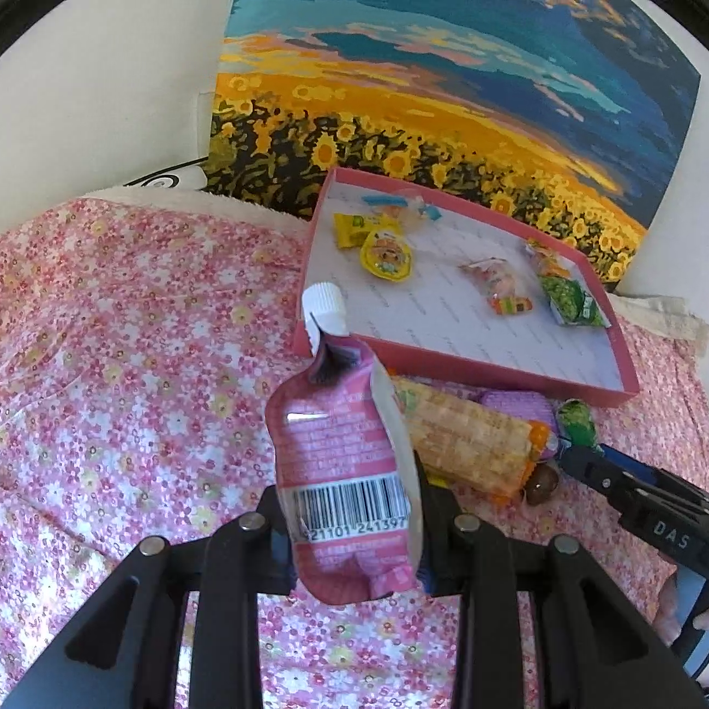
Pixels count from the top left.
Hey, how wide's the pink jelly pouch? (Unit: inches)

1.3 inches

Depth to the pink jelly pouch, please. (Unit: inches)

3.1 inches

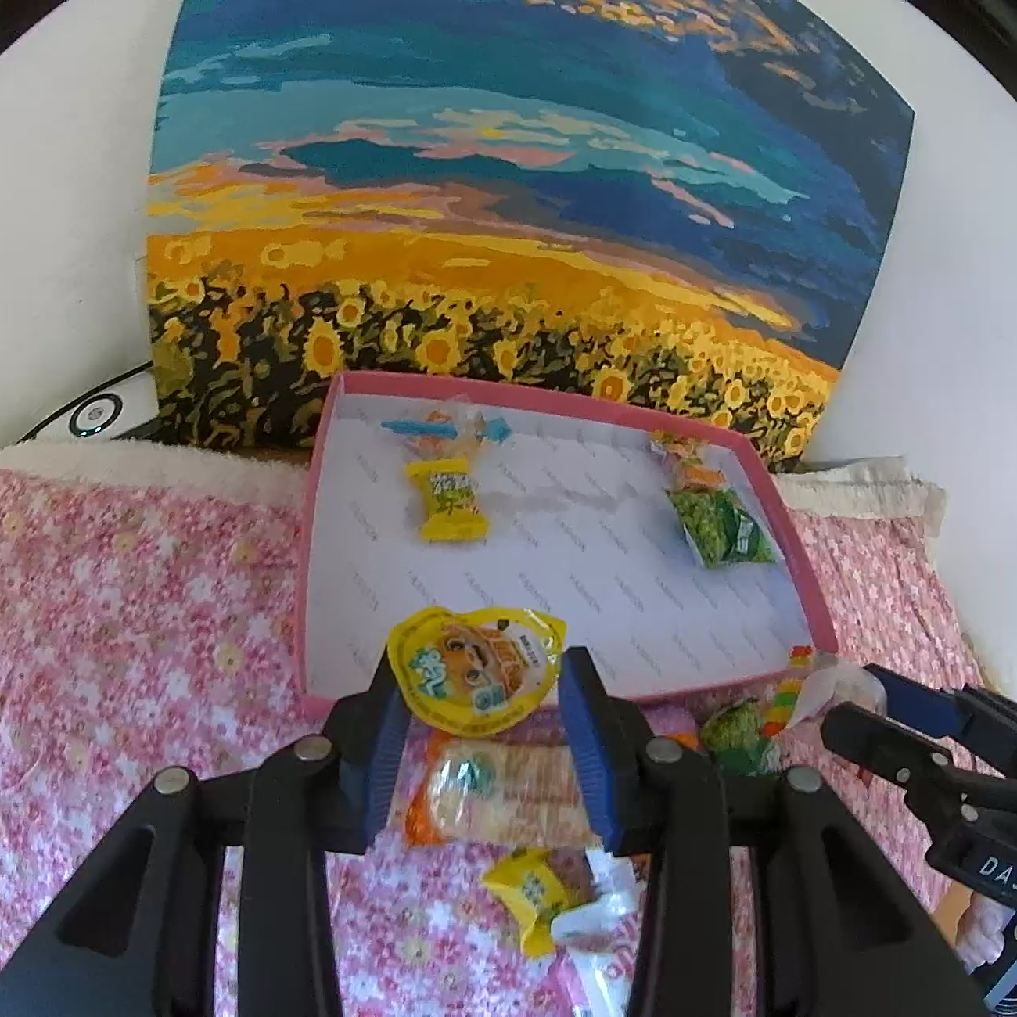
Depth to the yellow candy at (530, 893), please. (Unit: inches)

5.4 inches

